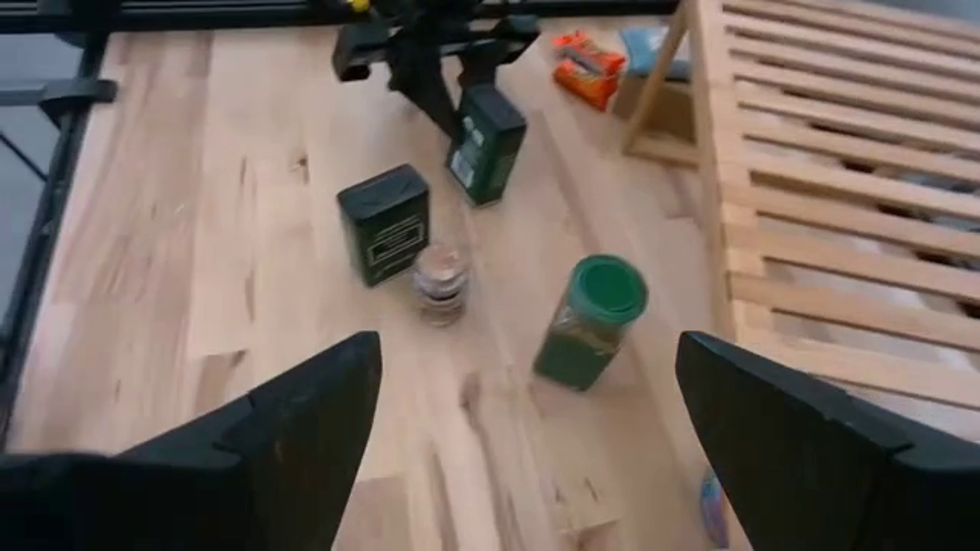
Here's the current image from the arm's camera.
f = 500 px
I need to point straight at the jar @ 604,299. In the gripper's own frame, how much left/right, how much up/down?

5.4 cm to the right; 5.4 cm down

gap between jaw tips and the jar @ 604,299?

17.6 cm

